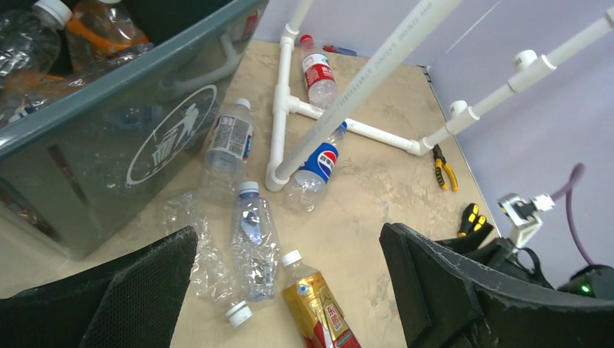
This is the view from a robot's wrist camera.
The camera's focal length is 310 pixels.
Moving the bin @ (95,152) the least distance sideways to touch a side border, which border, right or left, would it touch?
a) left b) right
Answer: a) left
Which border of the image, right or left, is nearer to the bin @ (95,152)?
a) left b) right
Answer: a) left
